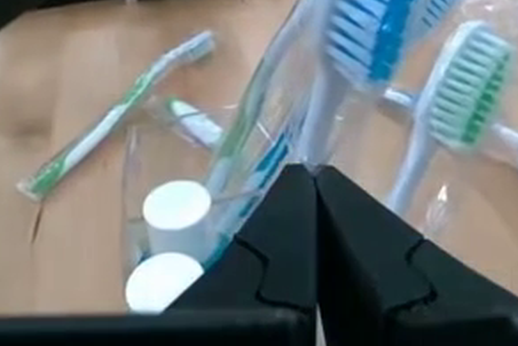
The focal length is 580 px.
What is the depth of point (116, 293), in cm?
27.5
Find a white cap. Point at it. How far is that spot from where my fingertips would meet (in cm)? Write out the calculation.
Where the fingertips would meet: pixel (317, 191), depth ≈ 10.9 cm
White cap: pixel (167, 274), depth ≈ 16.4 cm
Forward = object depth - fingertip depth = 16.4 - 10.9 = 5.5 cm
Right of the fingertips ≈ -3.7 cm
Down from the fingertips ≈ 3.3 cm
Distance = √(forward² + right² + down²) = √(5.5² + (-3.7)² + 3.3²) = 7.4 cm
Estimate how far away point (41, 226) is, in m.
0.31
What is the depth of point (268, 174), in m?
0.22
